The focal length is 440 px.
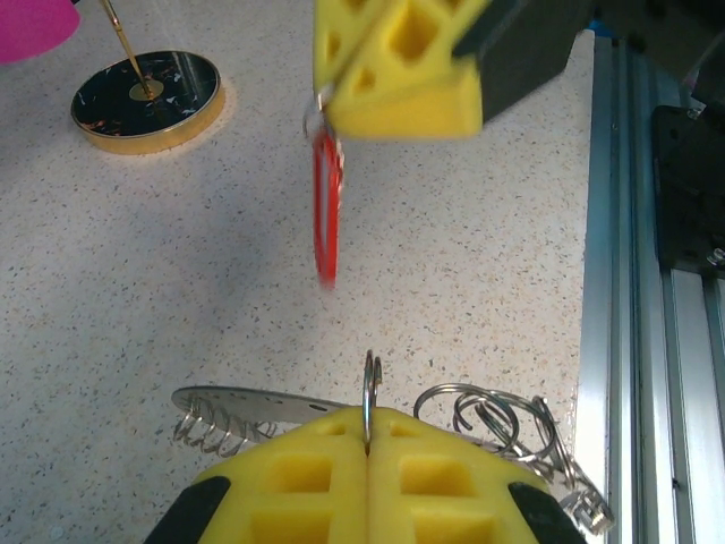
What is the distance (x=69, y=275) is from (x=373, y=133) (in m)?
0.34

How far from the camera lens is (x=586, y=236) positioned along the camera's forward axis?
36.3cm

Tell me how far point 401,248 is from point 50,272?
28.9 centimetres

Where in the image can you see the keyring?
(250, 404)

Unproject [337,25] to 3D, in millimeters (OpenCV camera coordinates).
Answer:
(-6, -57, 102)

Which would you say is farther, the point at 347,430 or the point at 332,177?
the point at 332,177

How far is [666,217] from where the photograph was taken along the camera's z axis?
0.36 metres

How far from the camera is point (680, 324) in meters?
0.31

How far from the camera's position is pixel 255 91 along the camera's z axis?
489 mm

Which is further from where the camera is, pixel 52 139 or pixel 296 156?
pixel 52 139

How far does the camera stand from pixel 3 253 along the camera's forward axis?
37.1 cm

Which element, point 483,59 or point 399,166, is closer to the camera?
point 483,59

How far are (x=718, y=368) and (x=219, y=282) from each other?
0.36m

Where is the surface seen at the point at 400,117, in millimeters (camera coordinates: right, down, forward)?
(9, -37, 105)

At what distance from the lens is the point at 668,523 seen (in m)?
0.24

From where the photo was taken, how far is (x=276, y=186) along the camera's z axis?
1.326 ft

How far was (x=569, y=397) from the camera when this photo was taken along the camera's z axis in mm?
286

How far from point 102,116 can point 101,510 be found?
365 mm
